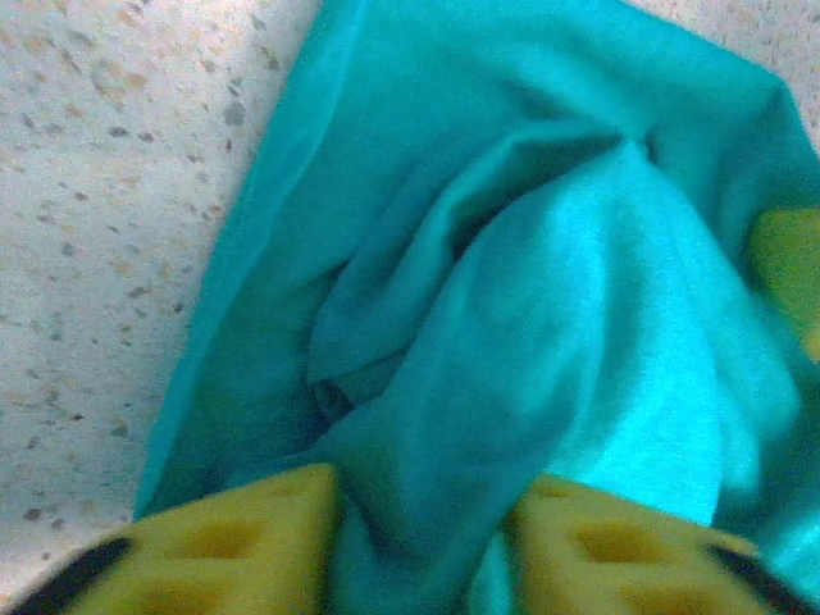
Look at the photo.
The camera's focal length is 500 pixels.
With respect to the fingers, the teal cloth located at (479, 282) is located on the right.
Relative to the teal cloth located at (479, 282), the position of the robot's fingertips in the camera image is lower.
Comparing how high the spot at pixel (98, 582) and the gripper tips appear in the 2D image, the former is lower.
